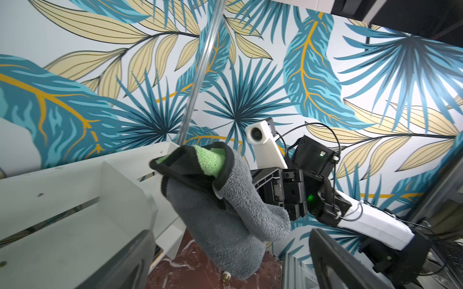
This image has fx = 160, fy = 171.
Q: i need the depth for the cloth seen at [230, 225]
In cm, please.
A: About 17.8 cm.
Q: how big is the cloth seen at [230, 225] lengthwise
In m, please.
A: About 0.151 m, I think.
